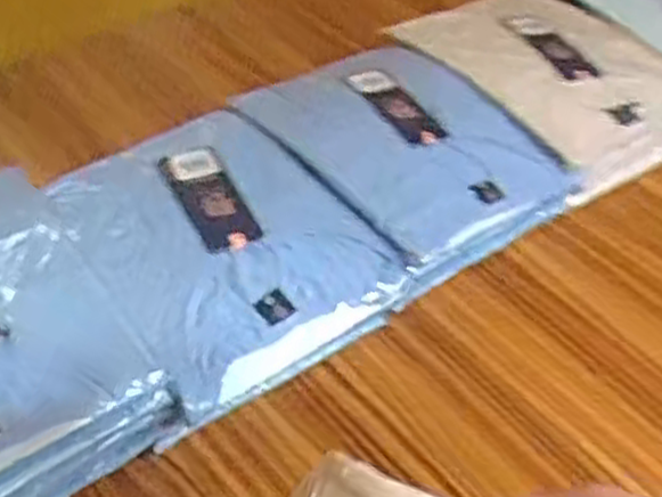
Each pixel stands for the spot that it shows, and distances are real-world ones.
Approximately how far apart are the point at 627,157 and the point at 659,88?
8.9 centimetres

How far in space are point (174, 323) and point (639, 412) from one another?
35.3 cm

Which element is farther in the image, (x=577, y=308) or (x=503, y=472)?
(x=577, y=308)

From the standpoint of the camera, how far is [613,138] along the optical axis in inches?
32.98

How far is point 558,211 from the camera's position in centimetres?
83.6

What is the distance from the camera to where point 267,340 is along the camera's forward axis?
24.85 inches

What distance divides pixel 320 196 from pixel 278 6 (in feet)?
1.16

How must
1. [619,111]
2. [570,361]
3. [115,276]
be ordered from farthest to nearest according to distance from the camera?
[619,111], [570,361], [115,276]

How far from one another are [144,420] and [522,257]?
0.36 meters

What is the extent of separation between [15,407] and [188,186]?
235 millimetres

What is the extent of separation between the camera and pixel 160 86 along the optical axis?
2.950 ft

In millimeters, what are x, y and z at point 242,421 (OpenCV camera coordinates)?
(-65, 125, 651)

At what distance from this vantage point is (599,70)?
0.87 metres

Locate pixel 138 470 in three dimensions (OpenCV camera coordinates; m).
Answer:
(-0.132, 0.152, 0.613)

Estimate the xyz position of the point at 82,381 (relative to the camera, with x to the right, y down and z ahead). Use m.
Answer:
(-0.156, 0.083, 0.560)

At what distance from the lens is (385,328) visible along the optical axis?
28.05 inches

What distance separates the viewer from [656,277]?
0.78m

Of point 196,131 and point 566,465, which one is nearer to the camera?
point 566,465

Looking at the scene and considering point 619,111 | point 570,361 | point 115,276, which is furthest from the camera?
point 619,111

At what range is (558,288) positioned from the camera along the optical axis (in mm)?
762

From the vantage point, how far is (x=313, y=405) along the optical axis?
662 millimetres

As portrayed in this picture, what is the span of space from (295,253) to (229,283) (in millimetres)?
57
